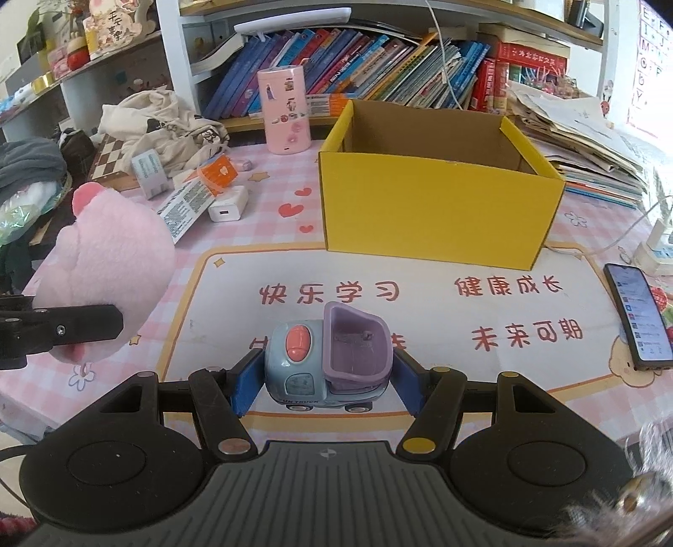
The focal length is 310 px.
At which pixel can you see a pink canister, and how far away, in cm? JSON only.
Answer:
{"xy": [286, 114], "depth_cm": 49.5}

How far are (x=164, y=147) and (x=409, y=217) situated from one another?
492 millimetres

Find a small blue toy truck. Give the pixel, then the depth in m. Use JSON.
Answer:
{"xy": [320, 362], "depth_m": 0.118}

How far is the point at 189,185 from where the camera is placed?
0.37 meters

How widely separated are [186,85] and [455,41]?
603mm

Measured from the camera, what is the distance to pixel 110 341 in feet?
0.46

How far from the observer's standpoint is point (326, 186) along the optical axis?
289 mm

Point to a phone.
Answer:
[639,312]

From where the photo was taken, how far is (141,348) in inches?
10.67

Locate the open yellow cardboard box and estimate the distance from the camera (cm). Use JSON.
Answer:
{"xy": [438, 211], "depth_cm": 27.7}

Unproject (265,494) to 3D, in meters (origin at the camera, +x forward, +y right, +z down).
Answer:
(0.041, -0.010, 0.034)

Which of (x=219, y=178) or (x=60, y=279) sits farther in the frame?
(x=219, y=178)

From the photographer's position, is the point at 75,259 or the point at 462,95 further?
the point at 462,95

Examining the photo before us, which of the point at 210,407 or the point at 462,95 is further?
the point at 462,95

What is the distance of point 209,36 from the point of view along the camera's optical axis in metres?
0.61

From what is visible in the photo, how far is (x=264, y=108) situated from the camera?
0.50 meters

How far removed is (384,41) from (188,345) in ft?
2.12

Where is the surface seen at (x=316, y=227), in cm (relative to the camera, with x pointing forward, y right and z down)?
(38.3, -1.0, -6.5)

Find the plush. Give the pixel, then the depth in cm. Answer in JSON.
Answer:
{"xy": [105, 253], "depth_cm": 13.2}

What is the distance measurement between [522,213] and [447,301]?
11.7 centimetres

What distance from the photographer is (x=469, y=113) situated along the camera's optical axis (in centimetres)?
37.7

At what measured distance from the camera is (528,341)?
0.25 meters
